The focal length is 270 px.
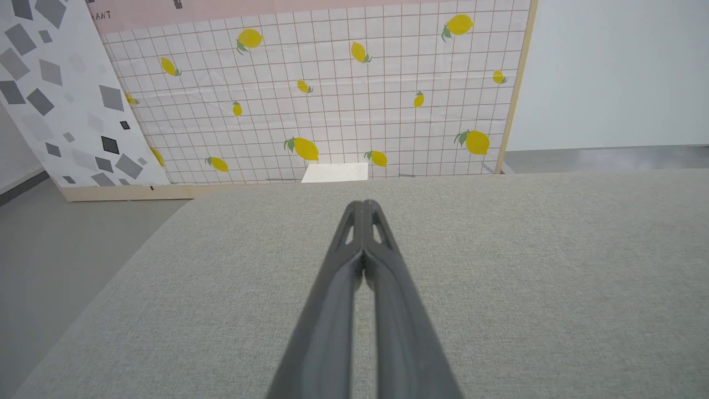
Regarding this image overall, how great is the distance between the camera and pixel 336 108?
877mm

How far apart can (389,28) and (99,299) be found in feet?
2.758

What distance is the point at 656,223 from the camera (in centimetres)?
31.5

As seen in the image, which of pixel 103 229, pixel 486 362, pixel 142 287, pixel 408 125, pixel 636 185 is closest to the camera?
pixel 486 362

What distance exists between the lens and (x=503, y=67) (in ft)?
2.566

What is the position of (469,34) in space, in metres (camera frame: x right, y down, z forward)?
(0.323, -0.465, 0.737)

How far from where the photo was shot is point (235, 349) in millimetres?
236

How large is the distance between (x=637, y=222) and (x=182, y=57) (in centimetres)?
110.9

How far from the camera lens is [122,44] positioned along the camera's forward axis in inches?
30.87

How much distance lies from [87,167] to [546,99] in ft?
6.101

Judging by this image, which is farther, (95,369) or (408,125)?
(408,125)

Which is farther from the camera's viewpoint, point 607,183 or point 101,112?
point 101,112

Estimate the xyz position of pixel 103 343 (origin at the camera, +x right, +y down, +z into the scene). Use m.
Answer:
(-0.247, 0.142, 0.257)

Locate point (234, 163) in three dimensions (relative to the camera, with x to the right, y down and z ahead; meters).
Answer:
(-0.455, -0.137, 1.020)

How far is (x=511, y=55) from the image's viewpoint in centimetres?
76.4

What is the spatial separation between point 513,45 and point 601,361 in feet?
2.726

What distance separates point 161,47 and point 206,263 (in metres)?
0.826

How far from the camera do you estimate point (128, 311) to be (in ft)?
0.934

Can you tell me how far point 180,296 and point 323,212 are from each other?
0.635ft

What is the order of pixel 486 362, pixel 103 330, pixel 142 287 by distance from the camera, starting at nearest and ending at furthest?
pixel 486 362 < pixel 103 330 < pixel 142 287

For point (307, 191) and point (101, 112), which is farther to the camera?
point (101, 112)

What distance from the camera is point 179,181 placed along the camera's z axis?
1.086m

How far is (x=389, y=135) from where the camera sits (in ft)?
3.035
